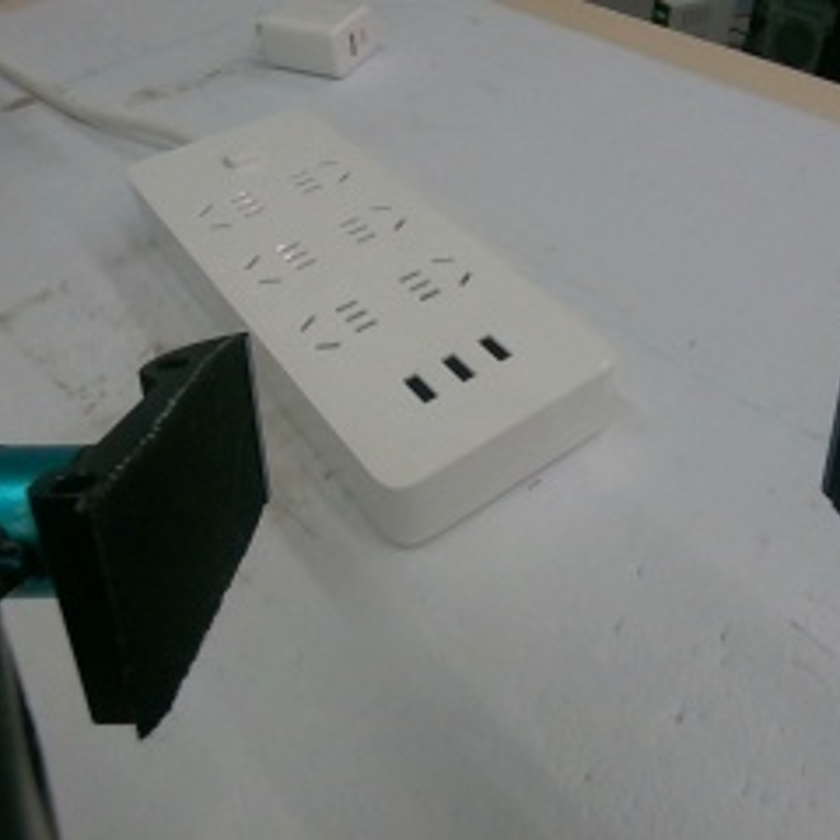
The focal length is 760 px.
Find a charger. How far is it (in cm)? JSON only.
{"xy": [330, 43], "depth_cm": 41.8}
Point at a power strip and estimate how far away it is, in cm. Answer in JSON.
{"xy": [432, 369], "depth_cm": 23.0}
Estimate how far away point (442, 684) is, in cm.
19.5
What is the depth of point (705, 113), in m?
0.396
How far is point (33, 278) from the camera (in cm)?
31.5
